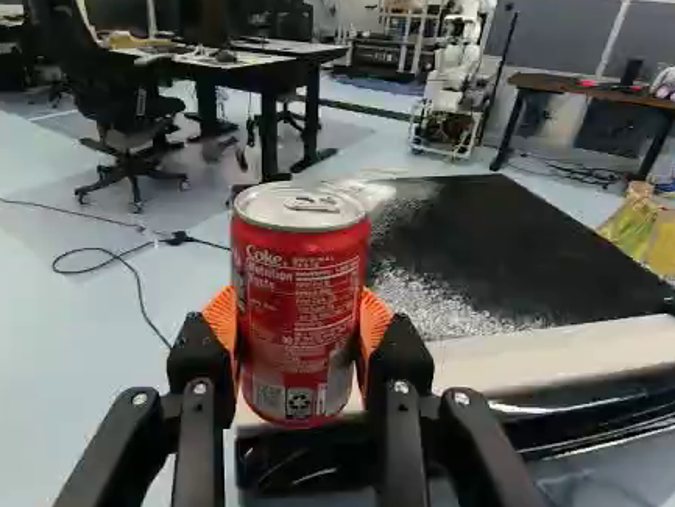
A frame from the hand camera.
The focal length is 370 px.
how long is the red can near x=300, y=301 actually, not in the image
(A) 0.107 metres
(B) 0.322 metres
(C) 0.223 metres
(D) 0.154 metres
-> (A) 0.107 metres
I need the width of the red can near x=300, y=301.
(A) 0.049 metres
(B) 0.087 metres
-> (A) 0.049 metres
